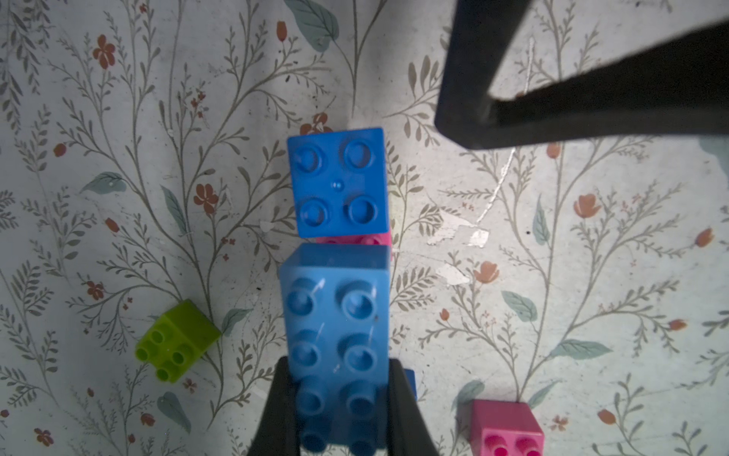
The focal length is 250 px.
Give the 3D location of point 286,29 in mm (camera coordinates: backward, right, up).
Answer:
(-130, -39, 95)

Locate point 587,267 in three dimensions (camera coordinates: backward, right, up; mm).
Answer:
(-135, 118, -19)

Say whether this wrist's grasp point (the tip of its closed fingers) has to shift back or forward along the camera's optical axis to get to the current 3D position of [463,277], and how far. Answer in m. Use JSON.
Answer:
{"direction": "forward", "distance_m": 0.048}

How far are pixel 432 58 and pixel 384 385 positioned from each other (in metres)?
0.13

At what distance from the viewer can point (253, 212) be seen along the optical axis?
5.90 inches

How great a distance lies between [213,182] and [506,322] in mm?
184

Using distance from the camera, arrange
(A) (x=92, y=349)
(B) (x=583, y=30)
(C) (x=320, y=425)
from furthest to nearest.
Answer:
1. (A) (x=92, y=349)
2. (B) (x=583, y=30)
3. (C) (x=320, y=425)

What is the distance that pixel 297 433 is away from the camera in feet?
0.22

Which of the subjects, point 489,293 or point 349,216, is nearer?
point 349,216

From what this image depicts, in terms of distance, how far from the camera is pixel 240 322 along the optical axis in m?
0.17

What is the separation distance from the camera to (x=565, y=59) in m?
0.12

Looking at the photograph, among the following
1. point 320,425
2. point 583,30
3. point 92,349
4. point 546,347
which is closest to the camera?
point 320,425

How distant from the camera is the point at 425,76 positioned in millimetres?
127

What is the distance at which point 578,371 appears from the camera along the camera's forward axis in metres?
0.15

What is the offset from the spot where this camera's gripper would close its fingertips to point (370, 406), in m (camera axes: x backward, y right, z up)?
(0.025, 0.001, 0.005)

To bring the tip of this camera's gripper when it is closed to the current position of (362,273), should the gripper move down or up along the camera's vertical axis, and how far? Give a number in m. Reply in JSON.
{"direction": "up", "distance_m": 0.039}

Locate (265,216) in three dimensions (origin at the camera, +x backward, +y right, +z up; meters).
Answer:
(-0.149, -0.058, 0.006)

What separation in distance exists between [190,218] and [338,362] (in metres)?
0.14

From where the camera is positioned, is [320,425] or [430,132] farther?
[430,132]

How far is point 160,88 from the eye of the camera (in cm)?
14.2

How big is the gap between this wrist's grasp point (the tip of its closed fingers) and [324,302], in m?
0.04

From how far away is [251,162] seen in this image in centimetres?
14.4

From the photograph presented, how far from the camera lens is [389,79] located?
129 millimetres

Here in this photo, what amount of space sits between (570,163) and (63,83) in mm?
282

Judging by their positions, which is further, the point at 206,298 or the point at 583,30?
the point at 206,298

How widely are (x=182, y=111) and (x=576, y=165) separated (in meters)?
0.21
